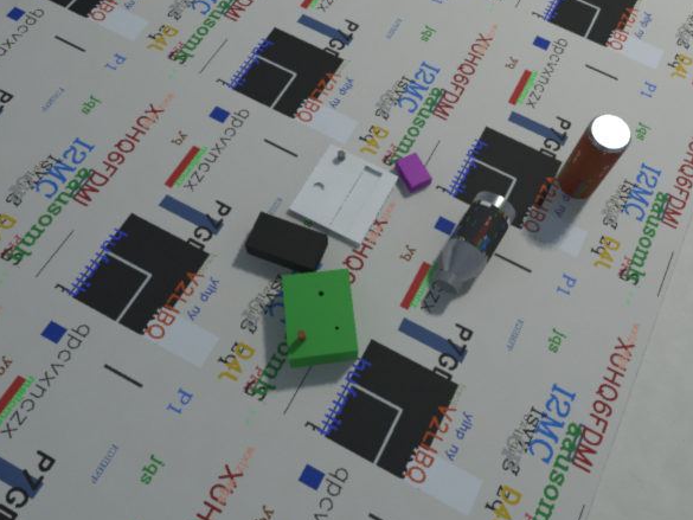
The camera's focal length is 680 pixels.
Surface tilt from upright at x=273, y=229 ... 90 degrees
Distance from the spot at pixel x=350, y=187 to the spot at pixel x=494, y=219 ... 194 millimetres
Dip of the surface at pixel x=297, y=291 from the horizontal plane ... 0 degrees
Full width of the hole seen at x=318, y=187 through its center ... 15 millimetres
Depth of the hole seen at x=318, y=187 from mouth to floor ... 5 millimetres
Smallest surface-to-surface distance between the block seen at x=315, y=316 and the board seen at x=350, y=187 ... 48 millimetres
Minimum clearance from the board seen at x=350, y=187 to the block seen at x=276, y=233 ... 16 millimetres
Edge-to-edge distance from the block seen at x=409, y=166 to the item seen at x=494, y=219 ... 63 millimetres
